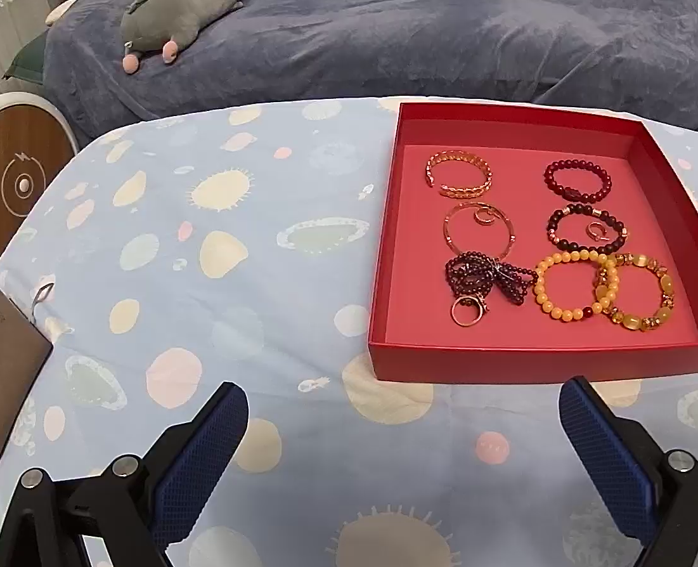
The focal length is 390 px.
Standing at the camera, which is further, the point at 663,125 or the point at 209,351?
the point at 663,125

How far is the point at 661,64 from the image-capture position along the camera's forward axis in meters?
0.58

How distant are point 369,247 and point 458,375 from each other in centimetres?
12.4

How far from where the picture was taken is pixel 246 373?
0.25 meters

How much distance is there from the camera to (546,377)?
202mm

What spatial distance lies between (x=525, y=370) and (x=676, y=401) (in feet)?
0.40

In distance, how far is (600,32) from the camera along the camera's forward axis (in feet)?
2.15

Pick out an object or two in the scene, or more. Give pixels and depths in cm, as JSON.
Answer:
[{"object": "spotted tablecloth", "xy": [196, 262], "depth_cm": 31.0}]

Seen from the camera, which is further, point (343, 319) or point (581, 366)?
point (343, 319)

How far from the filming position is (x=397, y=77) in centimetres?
74.7

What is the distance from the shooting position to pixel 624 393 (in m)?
0.19

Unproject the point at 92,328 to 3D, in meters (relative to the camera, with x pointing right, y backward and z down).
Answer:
(-0.228, -0.289, 0.041)

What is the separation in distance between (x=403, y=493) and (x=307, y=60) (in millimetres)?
840

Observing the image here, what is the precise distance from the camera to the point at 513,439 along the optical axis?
196 millimetres

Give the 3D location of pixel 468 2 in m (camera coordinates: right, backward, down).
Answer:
(0.272, -0.749, -0.696)

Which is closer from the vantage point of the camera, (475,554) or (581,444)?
(581,444)

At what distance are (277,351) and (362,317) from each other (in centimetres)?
6.1

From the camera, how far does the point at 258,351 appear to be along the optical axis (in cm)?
25.5
